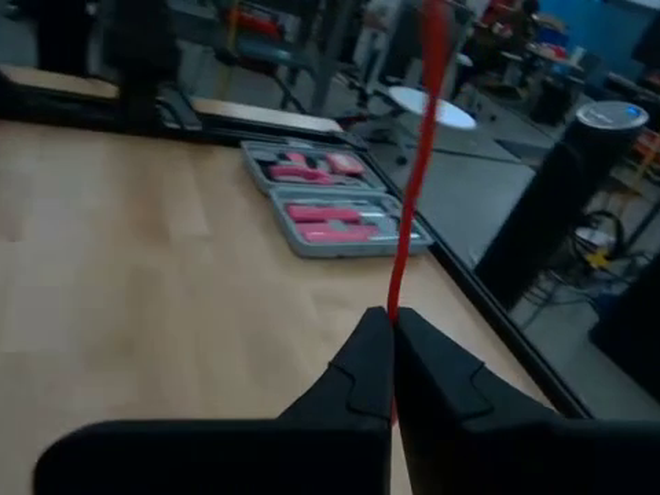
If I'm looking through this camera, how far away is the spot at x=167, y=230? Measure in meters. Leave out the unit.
0.491

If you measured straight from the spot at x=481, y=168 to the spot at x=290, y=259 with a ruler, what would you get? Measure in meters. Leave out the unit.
3.360

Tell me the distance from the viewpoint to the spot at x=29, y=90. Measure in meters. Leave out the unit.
0.584

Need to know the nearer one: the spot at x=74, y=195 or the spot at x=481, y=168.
spot at x=74, y=195

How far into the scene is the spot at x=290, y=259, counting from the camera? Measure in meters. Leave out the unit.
0.517

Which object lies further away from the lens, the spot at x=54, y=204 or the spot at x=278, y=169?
spot at x=278, y=169

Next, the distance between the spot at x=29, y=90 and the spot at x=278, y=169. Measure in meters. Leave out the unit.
0.329

